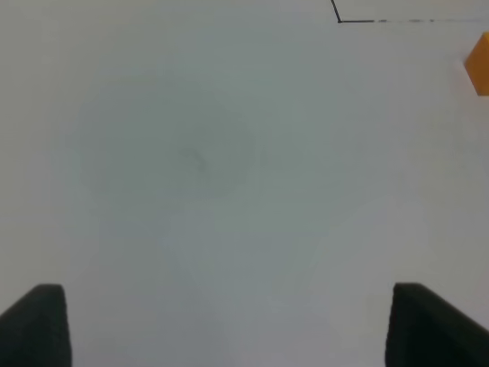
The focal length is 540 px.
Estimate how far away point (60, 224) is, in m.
0.370
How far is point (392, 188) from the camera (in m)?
0.410
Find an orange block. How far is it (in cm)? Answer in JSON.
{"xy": [483, 65], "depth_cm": 47.1}
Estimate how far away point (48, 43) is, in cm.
46.5
